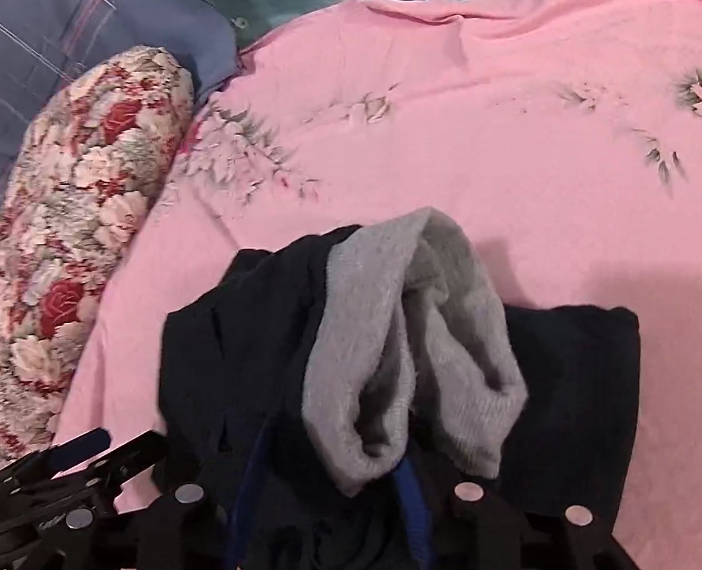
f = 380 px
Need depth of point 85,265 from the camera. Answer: 40.1 centimeters
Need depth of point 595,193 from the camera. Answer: 18.6 centimeters
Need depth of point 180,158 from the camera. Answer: 48.9 centimeters
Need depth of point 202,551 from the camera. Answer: 5.7 centimeters
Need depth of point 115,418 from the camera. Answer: 30.6 centimeters
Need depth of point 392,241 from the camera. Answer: 12.0 centimeters
